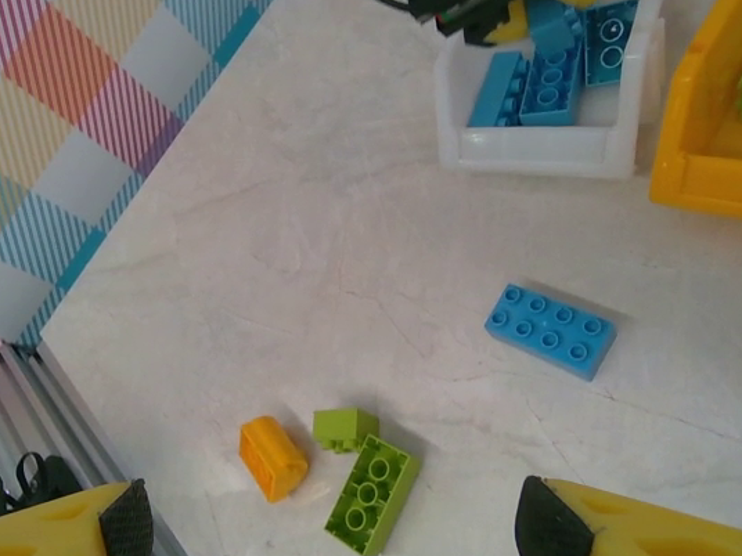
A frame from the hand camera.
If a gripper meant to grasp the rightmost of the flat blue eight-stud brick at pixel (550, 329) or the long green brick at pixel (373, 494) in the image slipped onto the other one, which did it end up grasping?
The long green brick.
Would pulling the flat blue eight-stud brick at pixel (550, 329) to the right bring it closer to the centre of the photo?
No.
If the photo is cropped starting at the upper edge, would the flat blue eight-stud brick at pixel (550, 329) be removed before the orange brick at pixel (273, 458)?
Yes.
